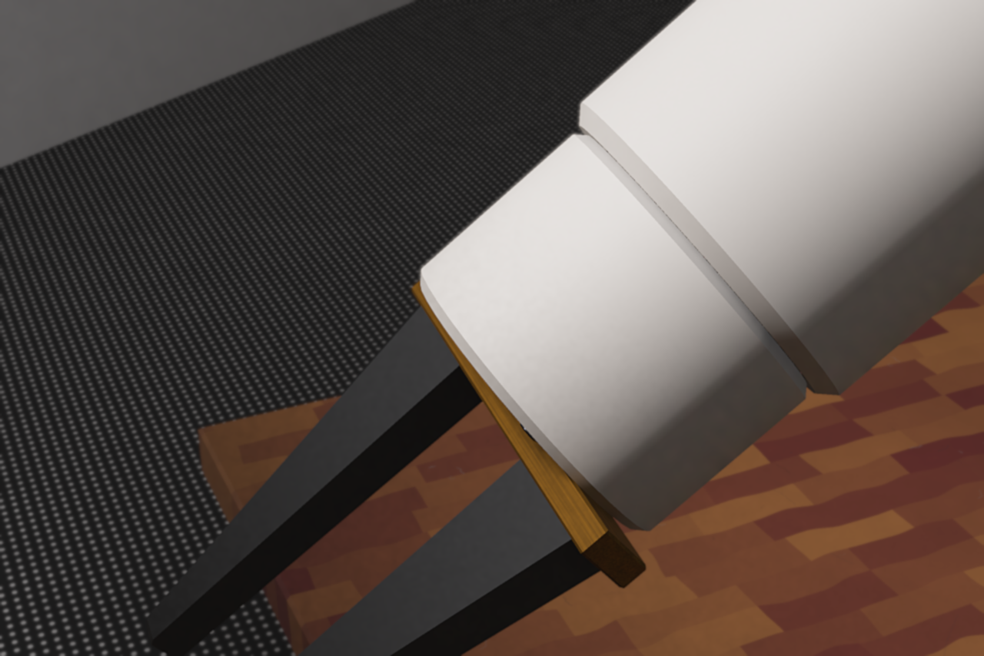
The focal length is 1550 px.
In the real scene, pixel (27, 436) and pixel (72, 523) are separated by 20 cm, point to point.
Of pixel (27, 436) and pixel (968, 26), the camera is closer to pixel (968, 26).
The range from the camera to pixel (173, 513) is 176 cm.
Pixel (968, 26) lies at a distance from pixel (463, 535) of about 12 cm.
